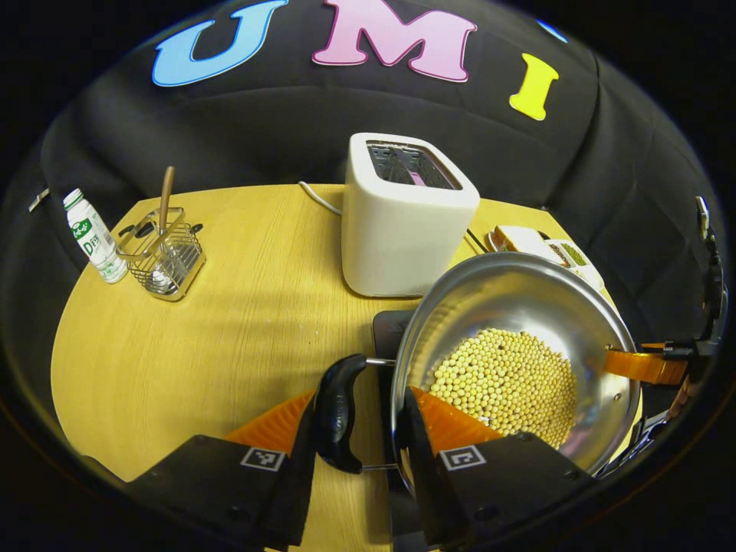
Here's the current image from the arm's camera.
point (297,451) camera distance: 6.9 cm
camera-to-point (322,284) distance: 32.2 cm
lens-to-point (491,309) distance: 22.3 cm
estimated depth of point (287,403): 11.4 cm
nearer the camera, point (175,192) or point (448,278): point (448,278)
